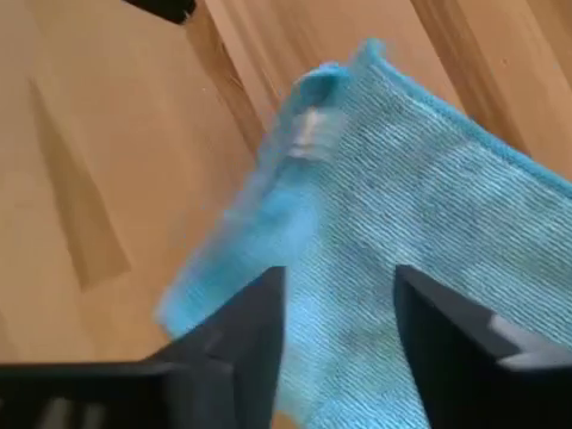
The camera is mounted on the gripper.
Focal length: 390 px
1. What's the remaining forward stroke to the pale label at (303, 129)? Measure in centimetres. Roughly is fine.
Roughly 8 cm
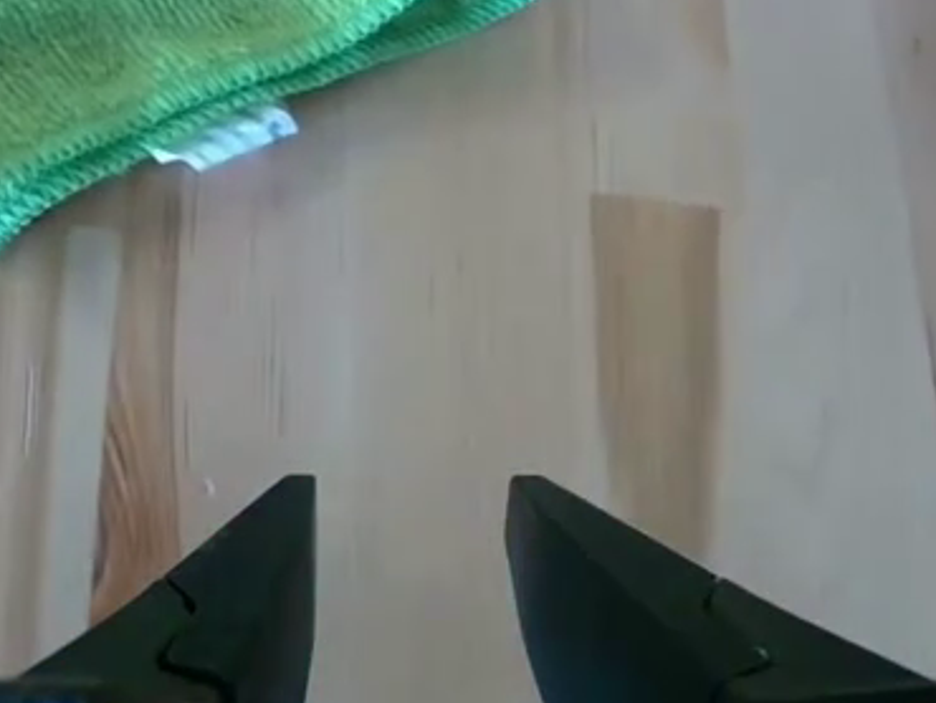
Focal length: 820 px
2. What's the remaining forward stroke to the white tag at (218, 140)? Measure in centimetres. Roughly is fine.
Roughly 6 cm
